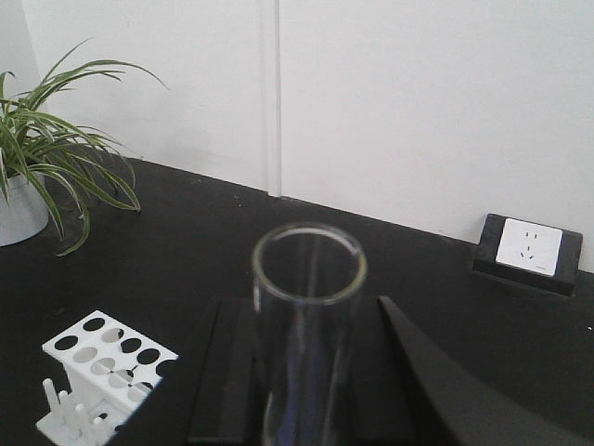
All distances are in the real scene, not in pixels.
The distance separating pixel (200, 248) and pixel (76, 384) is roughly 0.360 m.
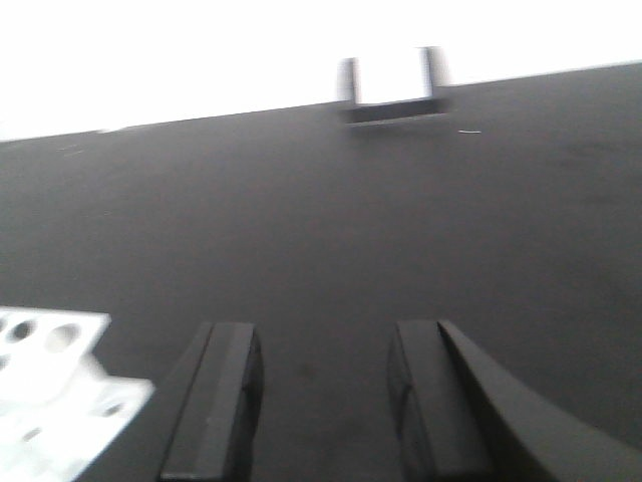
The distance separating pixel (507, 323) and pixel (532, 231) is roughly 0.123 m.
